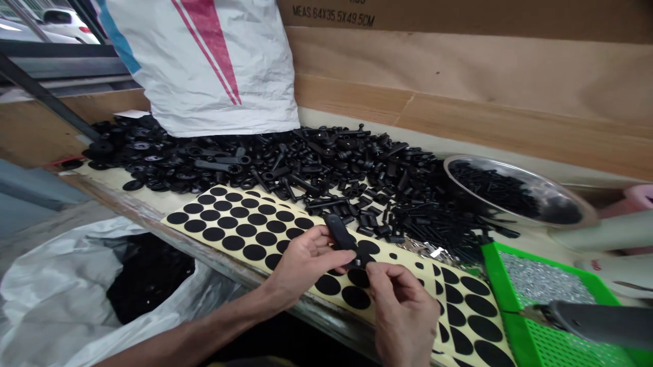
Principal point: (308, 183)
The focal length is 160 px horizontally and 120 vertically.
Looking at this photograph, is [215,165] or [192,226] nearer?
[192,226]

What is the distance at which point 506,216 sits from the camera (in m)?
0.346

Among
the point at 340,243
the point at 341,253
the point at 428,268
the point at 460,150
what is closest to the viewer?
the point at 341,253

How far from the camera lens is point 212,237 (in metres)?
0.276

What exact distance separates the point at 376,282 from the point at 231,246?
0.730ft

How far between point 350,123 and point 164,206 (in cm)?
60.0

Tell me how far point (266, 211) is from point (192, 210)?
143mm

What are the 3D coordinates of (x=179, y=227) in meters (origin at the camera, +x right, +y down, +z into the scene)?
(-0.231, 0.104, 0.285)

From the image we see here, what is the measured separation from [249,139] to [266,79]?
0.201m

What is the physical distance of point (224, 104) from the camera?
35.8cm

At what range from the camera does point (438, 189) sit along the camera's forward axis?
40.9 cm

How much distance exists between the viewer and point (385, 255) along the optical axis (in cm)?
27.4

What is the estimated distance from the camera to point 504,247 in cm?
28.7

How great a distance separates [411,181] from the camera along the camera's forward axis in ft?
1.359

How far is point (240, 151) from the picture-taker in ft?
1.344

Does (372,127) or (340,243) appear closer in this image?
(340,243)

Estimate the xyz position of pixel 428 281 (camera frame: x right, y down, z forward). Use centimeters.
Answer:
(18.7, 20.3, 24.8)

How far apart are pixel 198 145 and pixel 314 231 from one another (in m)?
0.410

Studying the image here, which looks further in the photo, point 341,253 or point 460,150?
point 460,150

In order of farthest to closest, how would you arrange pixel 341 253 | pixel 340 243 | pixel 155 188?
pixel 155 188 → pixel 340 243 → pixel 341 253

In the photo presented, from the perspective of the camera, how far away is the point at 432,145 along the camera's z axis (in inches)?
19.43

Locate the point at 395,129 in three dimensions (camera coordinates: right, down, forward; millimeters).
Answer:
(274, -227, 505)

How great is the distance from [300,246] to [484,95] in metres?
0.586
